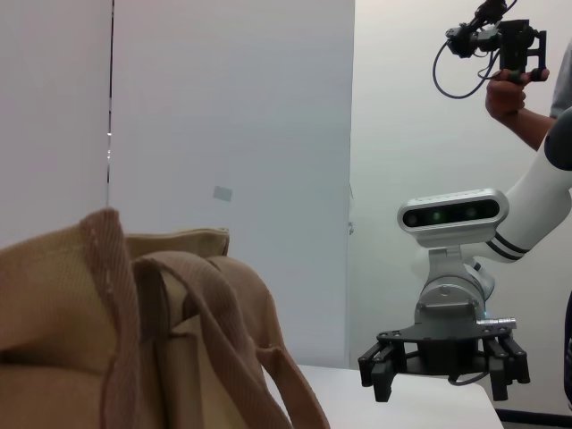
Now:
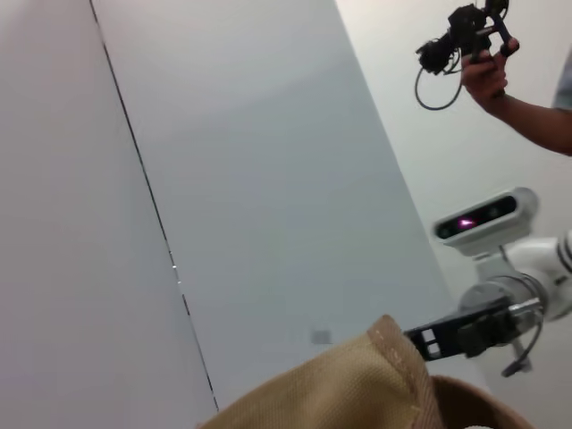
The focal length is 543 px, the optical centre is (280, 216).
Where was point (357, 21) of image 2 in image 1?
out of view
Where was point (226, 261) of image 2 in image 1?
[162, 94]
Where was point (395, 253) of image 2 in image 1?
[316, 143]
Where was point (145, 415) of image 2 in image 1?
[33, 192]
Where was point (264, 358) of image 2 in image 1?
[165, 195]
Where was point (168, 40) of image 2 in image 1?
out of view
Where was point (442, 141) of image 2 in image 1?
[413, 93]
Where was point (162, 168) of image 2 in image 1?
out of view
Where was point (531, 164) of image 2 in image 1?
[479, 145]
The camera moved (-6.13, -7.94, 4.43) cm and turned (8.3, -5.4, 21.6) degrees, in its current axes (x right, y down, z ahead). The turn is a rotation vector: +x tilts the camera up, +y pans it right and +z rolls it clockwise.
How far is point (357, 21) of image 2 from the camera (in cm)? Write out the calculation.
Match in image 1: out of view, so can't triangulate
Depth by eye ≈ 215.0 cm
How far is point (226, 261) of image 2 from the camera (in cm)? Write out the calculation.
Match in image 1: (162, 94)
Lens distortion: small
With the camera's turn undone = (162, 94) rotated by (-8.3, 5.4, -21.6) degrees = (194, 215)
Disparity in y = 215 - 261 = -46 px
Pixels from centre = 215 - 216 = -1 px
Depth = (focal length * move down - pixels from centre * move ahead) / disparity = (543 * (-7.94) - (-1) * 4.43) / (-46) = (-4311.42 - (-4.43)) / (-46) = -4306.99 / (-46) = 93.6 cm
